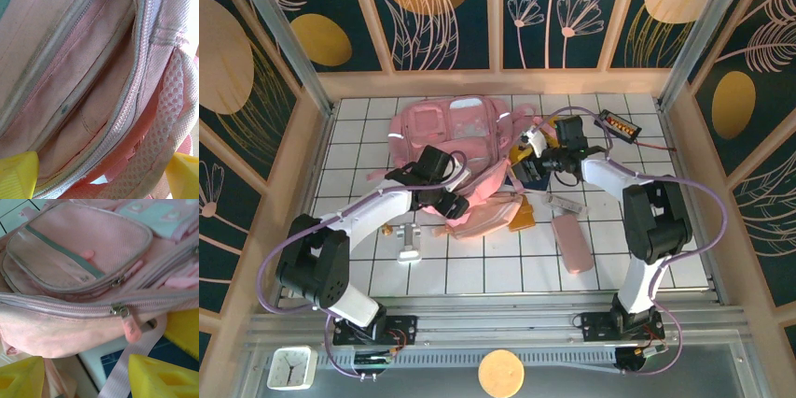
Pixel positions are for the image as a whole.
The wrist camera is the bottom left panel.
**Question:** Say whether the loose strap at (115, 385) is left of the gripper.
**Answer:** no

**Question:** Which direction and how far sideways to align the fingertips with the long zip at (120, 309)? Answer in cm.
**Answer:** Something like 2.8 cm to the right.

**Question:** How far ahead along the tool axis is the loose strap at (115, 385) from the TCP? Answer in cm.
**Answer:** About 5.0 cm along the axis.

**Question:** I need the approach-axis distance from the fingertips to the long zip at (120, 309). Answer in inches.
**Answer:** 1.8 in.

